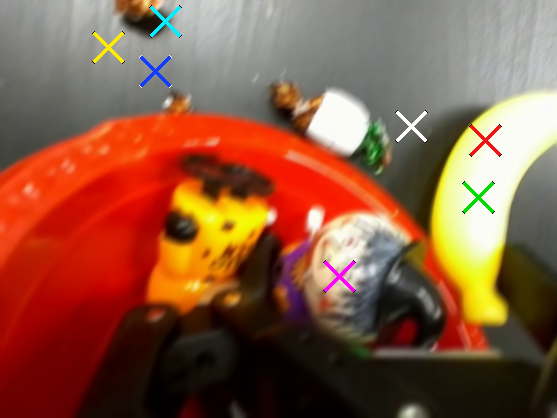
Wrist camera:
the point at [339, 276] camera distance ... 125 millimetres
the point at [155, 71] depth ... 166 millimetres
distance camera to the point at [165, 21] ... 164 millimetres
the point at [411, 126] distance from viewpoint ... 180 millimetres
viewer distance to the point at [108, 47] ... 163 millimetres
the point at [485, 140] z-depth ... 161 millimetres
